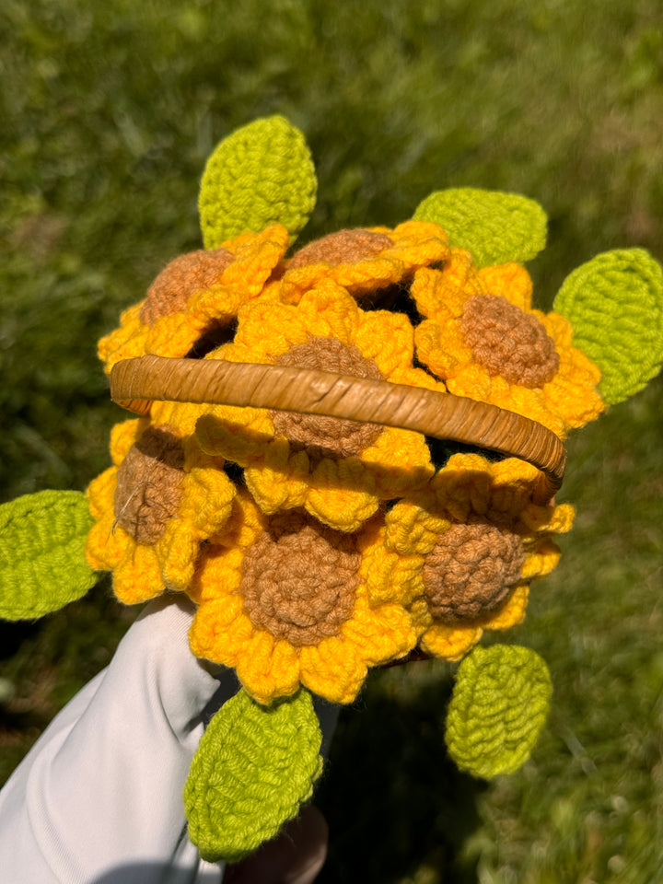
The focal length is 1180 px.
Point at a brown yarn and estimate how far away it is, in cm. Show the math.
Position in the image: (300, 580)
Opposite edges: (288, 641), (311, 519)
Apparent span = √((311 − 288)² + (641 − 519)²) = 124 px
True span ≈ 4.1 cm
Depth = focal length × true span / apparent span = 1180 × 4.1 / 124 = 39.0 cm
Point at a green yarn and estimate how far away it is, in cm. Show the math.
Position in the image: (250, 773)
Opposite edges: (203, 856), (302, 689)
Apparent span = √((302 − 203)² + (856 − 689)²) = 194 px
True span ≈ 6.4 cm
Depth = focal length × true span / apparent span = 1180 × 6.4 / 194 = 38.9 cm
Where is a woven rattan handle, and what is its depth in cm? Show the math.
Position in the image: (339, 404)
Opposite edges: (114, 367), (560, 441)
Apparent span = √((560 − 114)² + (441 − 367)²) = 452 px
True span ≈ 12.9 cm
Depth = focal length × true span / apparent span = 1180 × 12.9 / 452 = 33.7 cm
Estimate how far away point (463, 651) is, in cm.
42.1
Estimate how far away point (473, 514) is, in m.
0.394
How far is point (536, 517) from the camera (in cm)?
40.7
